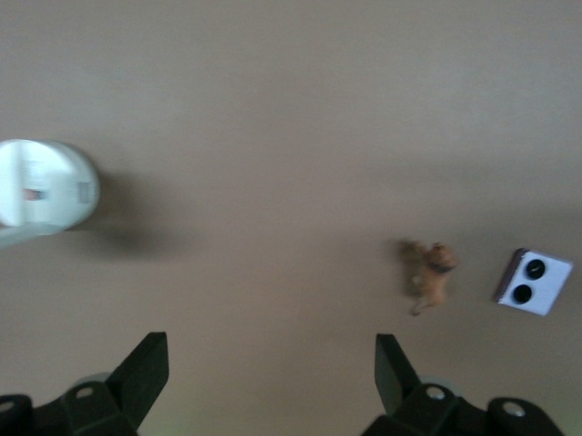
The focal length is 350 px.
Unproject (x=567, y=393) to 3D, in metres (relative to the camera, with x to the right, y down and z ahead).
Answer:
(0.436, 0.274, 0.558)

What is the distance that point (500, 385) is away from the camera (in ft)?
1.808

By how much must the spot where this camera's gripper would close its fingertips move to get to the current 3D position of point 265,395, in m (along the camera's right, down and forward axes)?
(-0.033, 0.208, 0.381)

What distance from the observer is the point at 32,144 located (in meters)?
0.413

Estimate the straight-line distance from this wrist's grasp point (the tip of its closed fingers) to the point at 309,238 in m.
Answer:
0.325

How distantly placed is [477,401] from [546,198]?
0.332m

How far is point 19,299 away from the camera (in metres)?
0.498

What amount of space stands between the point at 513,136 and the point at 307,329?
38.5 centimetres

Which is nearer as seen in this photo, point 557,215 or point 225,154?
point 225,154

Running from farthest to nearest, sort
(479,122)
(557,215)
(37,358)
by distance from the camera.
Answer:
(37,358) > (557,215) > (479,122)

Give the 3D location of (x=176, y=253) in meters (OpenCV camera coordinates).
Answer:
(-0.161, 0.044, 0.485)

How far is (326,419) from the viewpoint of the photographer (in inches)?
21.96

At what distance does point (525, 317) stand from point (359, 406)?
28.6 cm

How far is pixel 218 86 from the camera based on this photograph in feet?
1.425

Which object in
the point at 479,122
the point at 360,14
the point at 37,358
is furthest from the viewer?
the point at 37,358

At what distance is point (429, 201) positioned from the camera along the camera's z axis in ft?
1.567

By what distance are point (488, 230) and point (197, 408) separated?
1.679ft

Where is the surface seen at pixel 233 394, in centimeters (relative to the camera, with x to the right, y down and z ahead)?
(-9.4, 26.9, 54.4)

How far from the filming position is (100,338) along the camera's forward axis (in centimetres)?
51.5

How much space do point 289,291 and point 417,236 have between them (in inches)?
7.69

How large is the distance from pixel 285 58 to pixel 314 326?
367mm

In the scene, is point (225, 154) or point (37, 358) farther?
point (37, 358)

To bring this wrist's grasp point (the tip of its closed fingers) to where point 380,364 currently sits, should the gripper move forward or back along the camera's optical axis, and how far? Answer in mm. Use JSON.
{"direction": "back", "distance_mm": 21}

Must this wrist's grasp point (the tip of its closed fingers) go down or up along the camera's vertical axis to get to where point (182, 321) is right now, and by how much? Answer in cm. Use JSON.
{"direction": "down", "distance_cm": 8.2}

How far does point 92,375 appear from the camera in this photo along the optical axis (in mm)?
530

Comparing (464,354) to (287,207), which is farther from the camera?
(464,354)

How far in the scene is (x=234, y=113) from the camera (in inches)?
17.44
